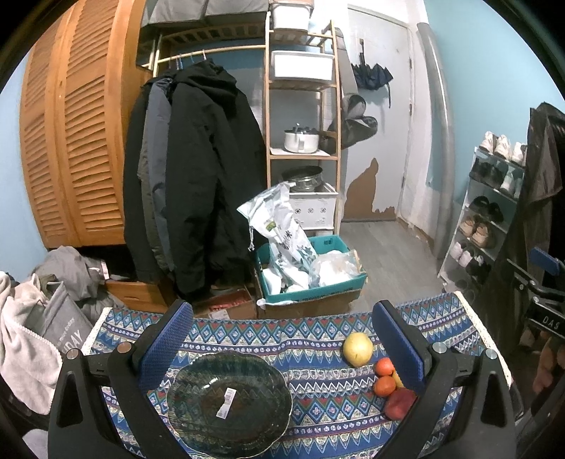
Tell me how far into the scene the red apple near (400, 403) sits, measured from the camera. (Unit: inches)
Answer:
10.4
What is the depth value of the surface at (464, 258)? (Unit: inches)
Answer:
36.6
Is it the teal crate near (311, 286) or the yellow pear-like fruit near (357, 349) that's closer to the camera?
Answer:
yellow pear-like fruit
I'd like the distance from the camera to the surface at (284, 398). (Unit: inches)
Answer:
12.4
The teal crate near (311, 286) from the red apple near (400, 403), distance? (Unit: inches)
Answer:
18.5
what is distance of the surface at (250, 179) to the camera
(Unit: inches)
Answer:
29.1
